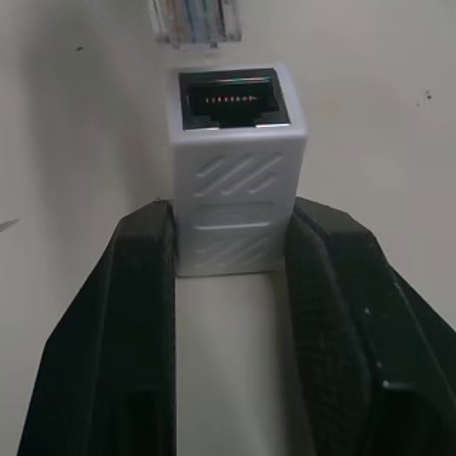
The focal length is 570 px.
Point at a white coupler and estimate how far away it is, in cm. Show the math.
Position in the image: (231, 170)
Endpoints: (174, 172), (301, 167)
Size in pixels = sqrt((301 - 174)**2 + (172 - 167)**2) = 127 px
True size ~ 2.0 cm
Depth = focal length * true size / size in pixels = 570 * 2.0 / 127 = 9.0 cm
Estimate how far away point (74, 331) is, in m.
0.068
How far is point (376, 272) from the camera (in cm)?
7.1
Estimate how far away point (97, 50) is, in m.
0.159
